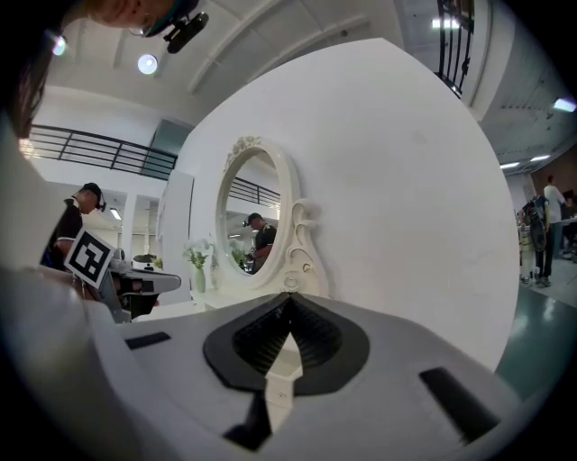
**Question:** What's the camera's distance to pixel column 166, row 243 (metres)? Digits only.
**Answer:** 0.955

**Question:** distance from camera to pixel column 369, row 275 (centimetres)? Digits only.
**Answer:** 31.2

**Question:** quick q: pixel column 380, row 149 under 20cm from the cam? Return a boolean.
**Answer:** false

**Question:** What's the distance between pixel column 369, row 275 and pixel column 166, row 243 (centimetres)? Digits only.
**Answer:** 145.9

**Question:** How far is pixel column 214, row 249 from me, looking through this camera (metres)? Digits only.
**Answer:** 0.668

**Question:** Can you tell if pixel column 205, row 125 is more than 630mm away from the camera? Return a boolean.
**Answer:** true

